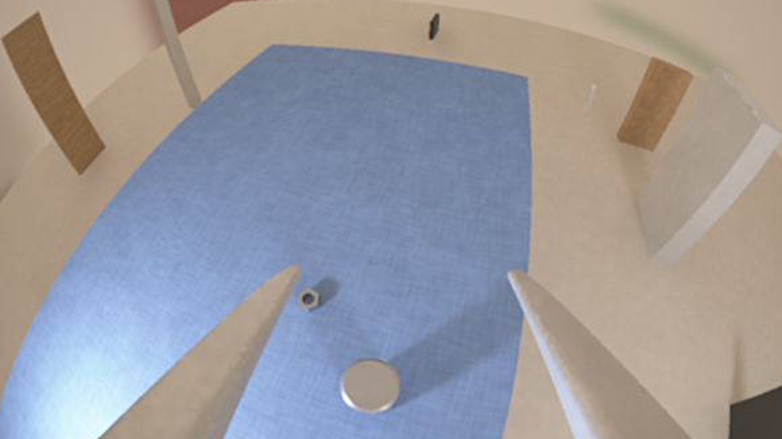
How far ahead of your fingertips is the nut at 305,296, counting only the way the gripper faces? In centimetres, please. 30.4
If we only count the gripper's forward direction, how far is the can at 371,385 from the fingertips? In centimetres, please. 12.1
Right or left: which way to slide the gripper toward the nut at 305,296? left
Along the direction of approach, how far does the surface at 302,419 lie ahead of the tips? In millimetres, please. 138
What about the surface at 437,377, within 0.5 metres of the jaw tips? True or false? true
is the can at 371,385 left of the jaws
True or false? true
